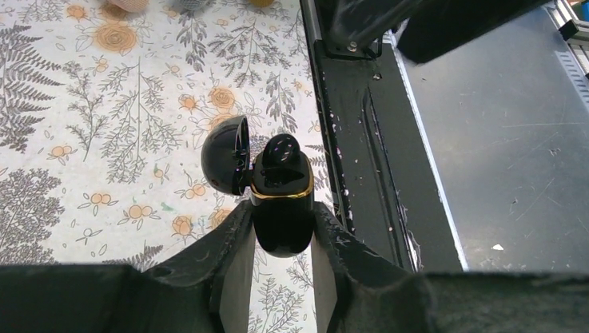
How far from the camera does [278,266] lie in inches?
12.81

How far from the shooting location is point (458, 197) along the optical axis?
1.362ft

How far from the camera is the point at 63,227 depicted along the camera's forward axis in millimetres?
289

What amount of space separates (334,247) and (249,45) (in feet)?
1.287

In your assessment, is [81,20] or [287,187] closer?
[287,187]

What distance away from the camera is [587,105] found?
57.4 cm

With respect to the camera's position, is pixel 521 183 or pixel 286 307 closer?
pixel 286 307

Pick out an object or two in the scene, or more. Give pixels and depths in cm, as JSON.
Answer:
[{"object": "open case", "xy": [282, 198], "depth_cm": 11.1}]

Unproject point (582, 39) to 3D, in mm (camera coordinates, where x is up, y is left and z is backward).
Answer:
(240, -542, -652)

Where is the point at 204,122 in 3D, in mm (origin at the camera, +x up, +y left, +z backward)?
(48, 97, -371)

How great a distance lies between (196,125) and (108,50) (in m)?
0.135

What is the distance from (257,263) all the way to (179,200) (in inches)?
3.76

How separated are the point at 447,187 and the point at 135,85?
380 millimetres

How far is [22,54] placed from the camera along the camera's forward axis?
34.8cm

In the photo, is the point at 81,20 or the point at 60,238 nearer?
the point at 60,238

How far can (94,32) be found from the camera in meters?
0.384

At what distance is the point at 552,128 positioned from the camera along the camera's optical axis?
0.523 metres

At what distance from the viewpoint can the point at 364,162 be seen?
403mm
